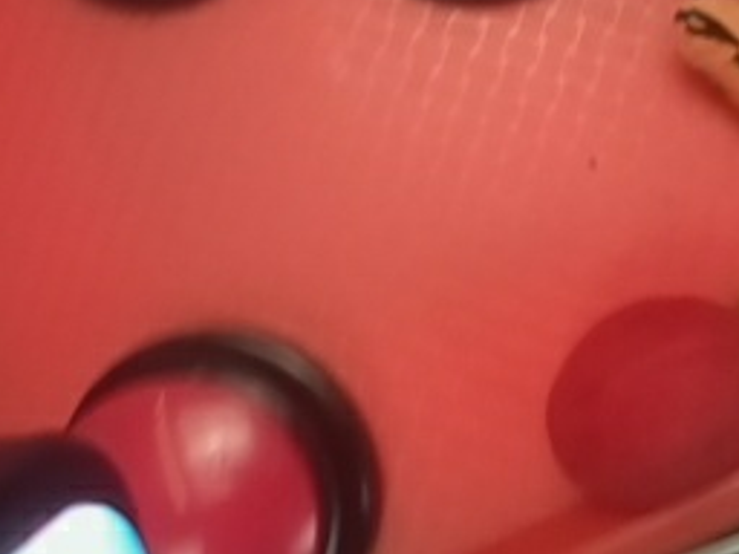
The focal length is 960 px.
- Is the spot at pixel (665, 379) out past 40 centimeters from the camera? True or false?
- false
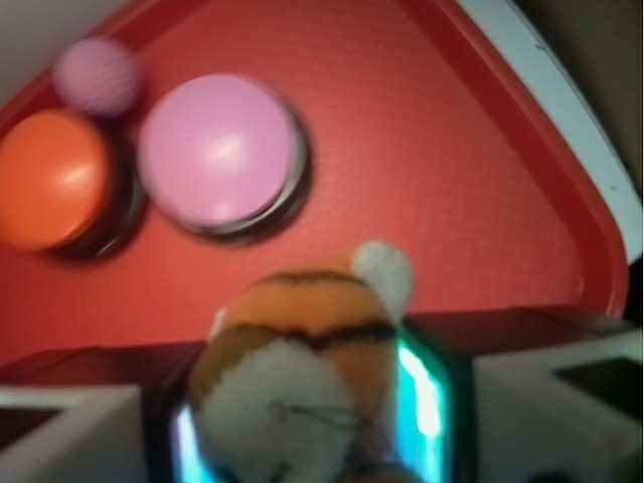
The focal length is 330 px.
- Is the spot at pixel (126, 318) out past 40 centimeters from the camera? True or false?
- false
